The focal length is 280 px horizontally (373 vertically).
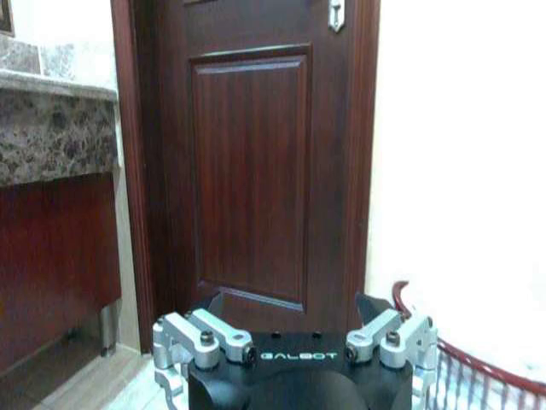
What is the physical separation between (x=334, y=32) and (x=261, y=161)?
1.184ft

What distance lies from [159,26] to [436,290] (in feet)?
3.52

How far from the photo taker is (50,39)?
1.04 meters

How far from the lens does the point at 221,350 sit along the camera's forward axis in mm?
139

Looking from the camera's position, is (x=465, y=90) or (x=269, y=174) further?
(x=269, y=174)

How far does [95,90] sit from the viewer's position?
869 millimetres

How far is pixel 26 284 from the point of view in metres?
0.80

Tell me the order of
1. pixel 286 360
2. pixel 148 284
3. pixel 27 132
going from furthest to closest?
pixel 148 284 → pixel 27 132 → pixel 286 360

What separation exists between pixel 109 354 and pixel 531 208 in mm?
1390

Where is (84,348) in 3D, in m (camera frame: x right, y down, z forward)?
(-0.788, 0.412, 1.119)

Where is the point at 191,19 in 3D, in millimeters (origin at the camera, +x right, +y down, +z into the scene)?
(-293, -488, 933)

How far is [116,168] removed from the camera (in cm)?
99.5

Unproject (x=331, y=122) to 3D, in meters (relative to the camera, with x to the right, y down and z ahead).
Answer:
(0.158, -0.199, 0.825)

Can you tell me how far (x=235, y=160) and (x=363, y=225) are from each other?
462mm

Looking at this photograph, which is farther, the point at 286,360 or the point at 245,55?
the point at 245,55

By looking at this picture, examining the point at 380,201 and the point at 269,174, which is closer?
the point at 380,201

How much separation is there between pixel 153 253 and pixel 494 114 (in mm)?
1084

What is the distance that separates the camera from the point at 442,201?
25.98 inches

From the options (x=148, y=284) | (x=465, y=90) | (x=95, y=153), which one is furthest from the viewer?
(x=148, y=284)

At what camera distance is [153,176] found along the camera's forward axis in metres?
1.01

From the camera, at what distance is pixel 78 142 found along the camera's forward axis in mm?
857

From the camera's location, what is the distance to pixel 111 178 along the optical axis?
3.301 ft

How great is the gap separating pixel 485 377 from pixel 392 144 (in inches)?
15.87
